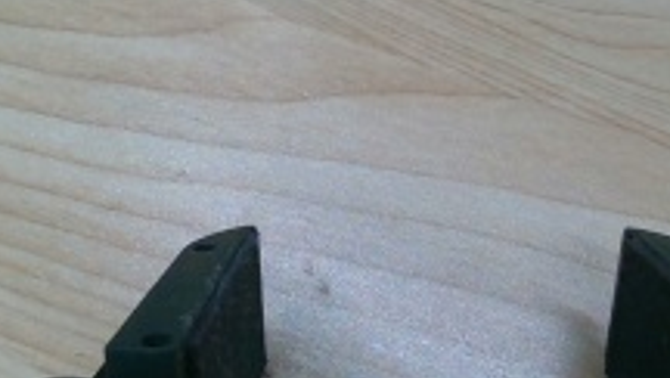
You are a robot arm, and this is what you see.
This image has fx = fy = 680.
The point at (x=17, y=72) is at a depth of 6 inches.
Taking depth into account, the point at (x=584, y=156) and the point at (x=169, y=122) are 3 inches apart.
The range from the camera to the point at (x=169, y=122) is 5 inches.
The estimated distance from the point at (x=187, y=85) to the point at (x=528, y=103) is 3 inches.
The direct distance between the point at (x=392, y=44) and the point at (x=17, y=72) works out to 3 inches.
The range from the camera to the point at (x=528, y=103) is 5 inches.
